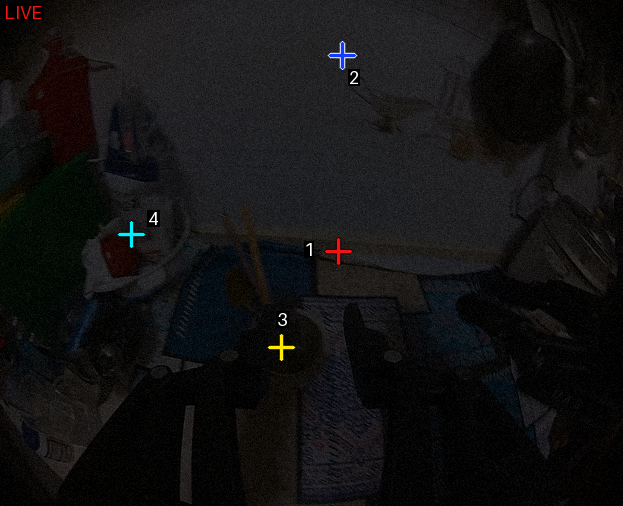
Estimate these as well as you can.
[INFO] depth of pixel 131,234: 11 inches.
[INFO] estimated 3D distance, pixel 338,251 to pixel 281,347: 9 inches.
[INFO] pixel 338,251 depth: 18 inches.
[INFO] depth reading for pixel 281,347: 11 inches.
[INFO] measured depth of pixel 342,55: 10 inches.
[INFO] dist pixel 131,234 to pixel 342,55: 15 inches.
